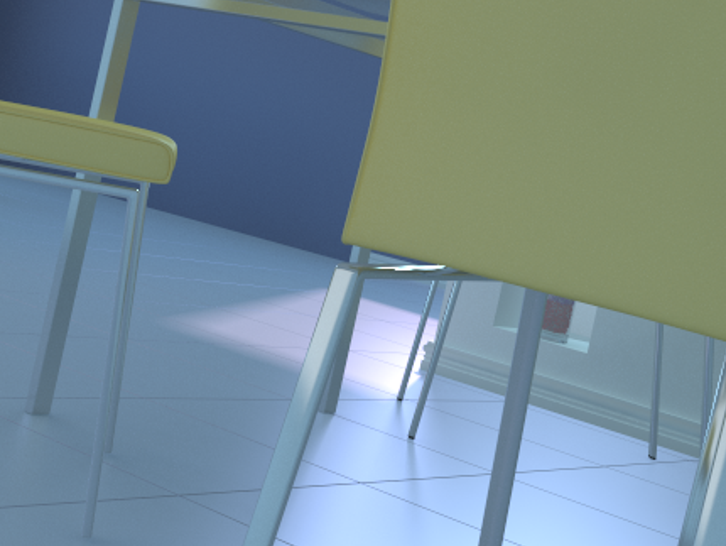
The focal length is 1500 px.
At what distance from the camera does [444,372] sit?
10.5 ft

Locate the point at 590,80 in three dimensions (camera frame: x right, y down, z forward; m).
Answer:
(0.17, -0.14, 1.11)

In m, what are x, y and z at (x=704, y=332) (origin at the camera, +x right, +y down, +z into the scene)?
(0.24, 0.04, 1.07)

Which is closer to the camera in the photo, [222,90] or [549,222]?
[549,222]

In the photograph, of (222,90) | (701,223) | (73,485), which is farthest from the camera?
(222,90)

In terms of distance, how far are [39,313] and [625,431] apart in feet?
3.73

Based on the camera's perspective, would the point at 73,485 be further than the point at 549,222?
Yes

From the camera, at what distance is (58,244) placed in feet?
13.4

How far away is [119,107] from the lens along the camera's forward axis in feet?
22.4

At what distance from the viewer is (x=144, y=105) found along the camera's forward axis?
6.74 metres

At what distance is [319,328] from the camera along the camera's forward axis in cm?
124

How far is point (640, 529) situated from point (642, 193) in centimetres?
108

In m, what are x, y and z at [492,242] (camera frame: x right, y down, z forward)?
(0.10, -0.02, 1.15)

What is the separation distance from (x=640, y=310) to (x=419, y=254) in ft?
0.61

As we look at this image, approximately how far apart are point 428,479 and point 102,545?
2.46 feet

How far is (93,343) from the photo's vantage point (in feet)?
8.35

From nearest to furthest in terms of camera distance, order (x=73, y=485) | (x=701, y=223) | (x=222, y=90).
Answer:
(x=701, y=223) < (x=73, y=485) < (x=222, y=90)

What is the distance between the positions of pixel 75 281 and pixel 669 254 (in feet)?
3.26

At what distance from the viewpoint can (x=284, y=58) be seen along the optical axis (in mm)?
6297

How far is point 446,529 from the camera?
5.93ft

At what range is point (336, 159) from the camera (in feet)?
20.0

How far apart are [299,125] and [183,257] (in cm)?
178

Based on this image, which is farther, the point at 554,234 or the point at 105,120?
the point at 105,120
